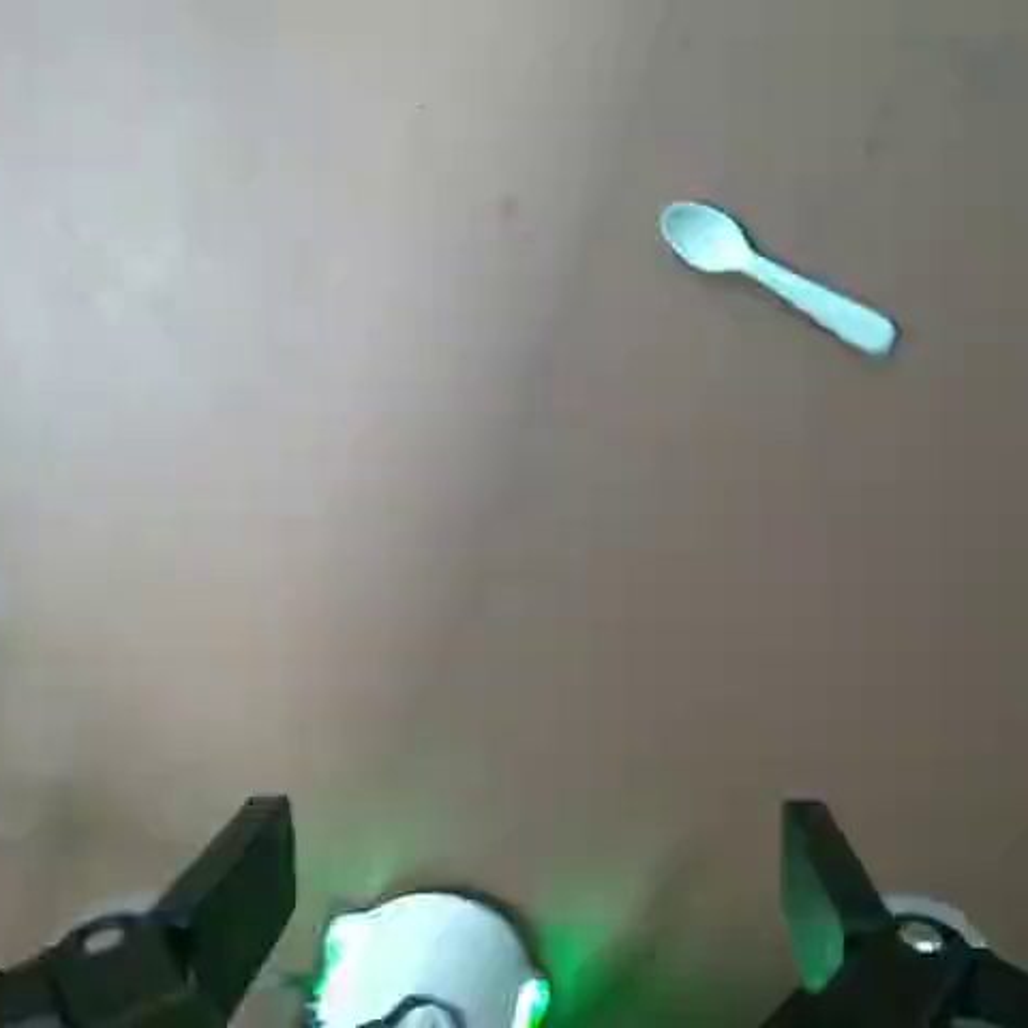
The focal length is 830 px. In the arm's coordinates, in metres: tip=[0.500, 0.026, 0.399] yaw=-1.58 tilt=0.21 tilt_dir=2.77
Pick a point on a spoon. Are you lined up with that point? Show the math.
Spoon: at (703, 234)
Where the gripper would land: (625, 409)
Gap right in the picture ≈ 0.046 m
Gap up in the picture ≈ 0.107 m
Picture right, in the arm's axes = (cos(yaw), sin(yaw)) = (cos(-1.58), sin(-1.58)) = (-0.009, -1.000)
Picture up, in the arm's axes = (-sin(yaw), cos(yaw)) = (1.000, -0.009)
Move = gap right × picture right + gap up × picture up = 0.046 × (-0.009, -1.000) + 0.107 × (1.000, -0.009) = (0.107, -0.047) m
Goal = tip + move = (0.500, 0.026) + (0.107, -0.047) = (0.607, -0.021) m
Length of the move = √(0.107² + (-0.047)²) = 0.117 m
Lined up (within 0.02 m)? 0.117 ≥ 0.02, so no
